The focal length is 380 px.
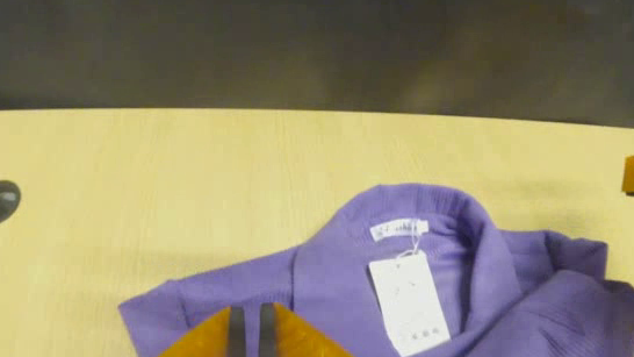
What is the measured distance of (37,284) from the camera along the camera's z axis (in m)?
0.220

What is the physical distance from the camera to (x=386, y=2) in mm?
324

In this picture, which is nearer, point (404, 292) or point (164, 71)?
point (404, 292)

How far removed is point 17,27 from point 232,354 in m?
0.444

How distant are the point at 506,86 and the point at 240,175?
34.1cm

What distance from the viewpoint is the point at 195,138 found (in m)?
0.358

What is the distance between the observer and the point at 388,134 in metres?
0.405

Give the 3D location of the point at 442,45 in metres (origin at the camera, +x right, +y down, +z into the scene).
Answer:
(0.143, -0.158, 0.365)

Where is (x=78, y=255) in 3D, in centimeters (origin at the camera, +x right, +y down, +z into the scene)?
(-18.8, 7.5, 24.8)

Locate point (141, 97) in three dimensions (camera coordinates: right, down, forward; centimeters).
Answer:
(-20.1, -10.6, 38.4)

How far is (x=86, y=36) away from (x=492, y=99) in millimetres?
487

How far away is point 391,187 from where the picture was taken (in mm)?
318

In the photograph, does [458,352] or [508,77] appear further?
[508,77]

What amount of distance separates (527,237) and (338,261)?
0.627 feet

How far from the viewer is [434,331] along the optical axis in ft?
0.835

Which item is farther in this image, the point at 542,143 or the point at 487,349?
the point at 542,143

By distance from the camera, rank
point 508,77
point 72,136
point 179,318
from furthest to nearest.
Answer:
point 508,77
point 72,136
point 179,318

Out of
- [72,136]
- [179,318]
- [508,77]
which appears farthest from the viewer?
[508,77]

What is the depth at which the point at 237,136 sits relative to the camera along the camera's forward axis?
0.370 m

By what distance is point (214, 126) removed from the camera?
374mm

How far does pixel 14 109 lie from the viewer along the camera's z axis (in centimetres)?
33.7

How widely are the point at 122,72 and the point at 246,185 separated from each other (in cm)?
21.0

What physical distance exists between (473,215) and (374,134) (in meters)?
0.157
